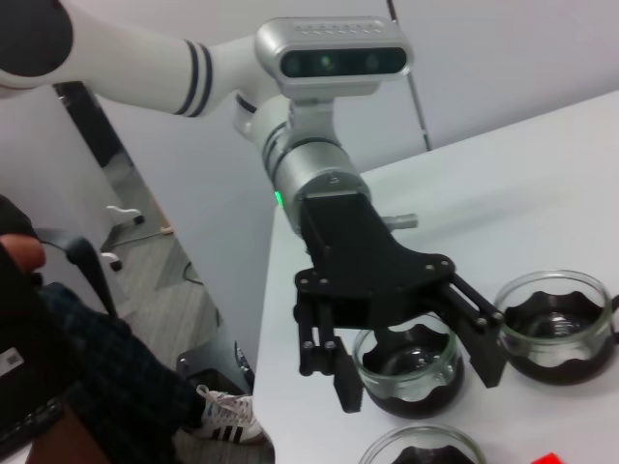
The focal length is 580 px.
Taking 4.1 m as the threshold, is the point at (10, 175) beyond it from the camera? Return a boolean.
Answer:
False
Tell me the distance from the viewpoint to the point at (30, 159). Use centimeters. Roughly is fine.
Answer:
It's about 220 cm away.
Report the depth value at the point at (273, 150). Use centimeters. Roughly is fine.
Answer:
Roughly 43 cm.
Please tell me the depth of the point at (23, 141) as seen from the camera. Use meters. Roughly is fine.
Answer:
Approximately 2.19 m.
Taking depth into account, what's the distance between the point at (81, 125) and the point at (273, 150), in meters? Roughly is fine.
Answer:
Just about 2.72 m.
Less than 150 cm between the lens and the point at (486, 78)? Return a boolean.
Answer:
True
